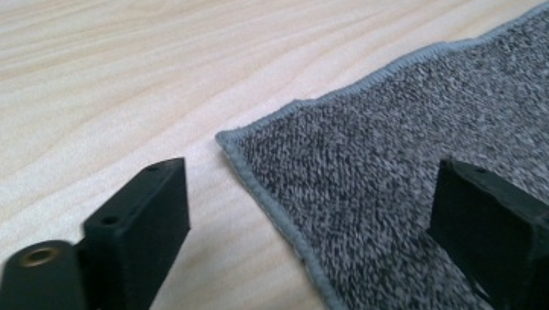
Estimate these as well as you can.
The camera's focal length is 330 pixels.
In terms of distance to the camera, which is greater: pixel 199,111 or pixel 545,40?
It would be pixel 545,40.
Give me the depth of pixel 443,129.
Close to 143 mm.
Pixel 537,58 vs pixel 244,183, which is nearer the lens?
Pixel 244,183 is closest.
